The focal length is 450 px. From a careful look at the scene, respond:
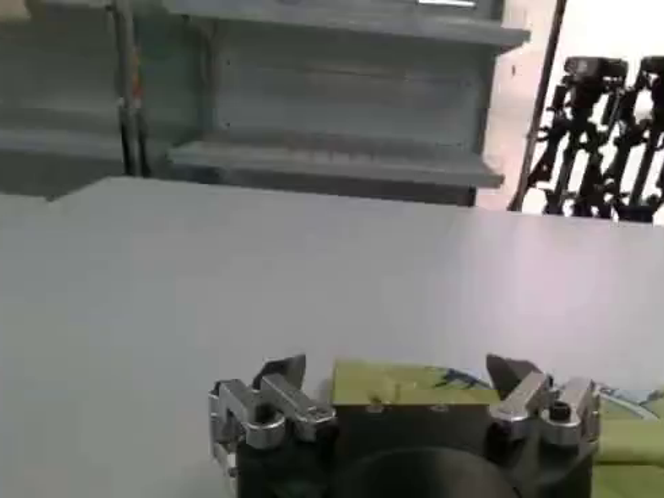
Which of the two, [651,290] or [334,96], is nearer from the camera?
[651,290]

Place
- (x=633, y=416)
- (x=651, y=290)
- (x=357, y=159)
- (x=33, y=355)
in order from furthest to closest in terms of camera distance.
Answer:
(x=357, y=159), (x=651, y=290), (x=33, y=355), (x=633, y=416)

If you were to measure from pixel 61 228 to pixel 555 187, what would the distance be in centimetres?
122.6

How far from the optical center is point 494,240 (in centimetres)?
56.4

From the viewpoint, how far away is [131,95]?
3.490ft

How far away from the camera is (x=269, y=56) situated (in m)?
1.43

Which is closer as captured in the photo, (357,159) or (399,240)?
(399,240)

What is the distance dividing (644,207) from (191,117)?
1442 mm

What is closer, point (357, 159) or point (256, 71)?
point (357, 159)

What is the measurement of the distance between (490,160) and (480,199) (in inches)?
5.72

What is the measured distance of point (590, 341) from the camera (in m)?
0.36

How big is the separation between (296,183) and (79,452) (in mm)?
1325

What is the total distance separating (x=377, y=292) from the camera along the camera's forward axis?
420 millimetres

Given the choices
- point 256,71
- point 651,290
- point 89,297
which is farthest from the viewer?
point 256,71

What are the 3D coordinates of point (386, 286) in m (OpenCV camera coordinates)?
(0.054, 0.036, 0.433)

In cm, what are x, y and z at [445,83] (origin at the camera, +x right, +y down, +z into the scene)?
(37.2, -53.9, 142.9)

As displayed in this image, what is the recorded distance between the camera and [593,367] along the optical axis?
12.85 inches

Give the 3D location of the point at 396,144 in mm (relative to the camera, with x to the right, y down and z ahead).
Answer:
(213, -340, 1440)

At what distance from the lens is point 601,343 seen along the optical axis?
355 millimetres

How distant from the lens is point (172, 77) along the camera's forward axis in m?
1.22

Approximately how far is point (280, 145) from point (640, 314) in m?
1.11

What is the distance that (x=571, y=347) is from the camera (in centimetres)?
35.0

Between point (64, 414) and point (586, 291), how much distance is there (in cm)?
45.7
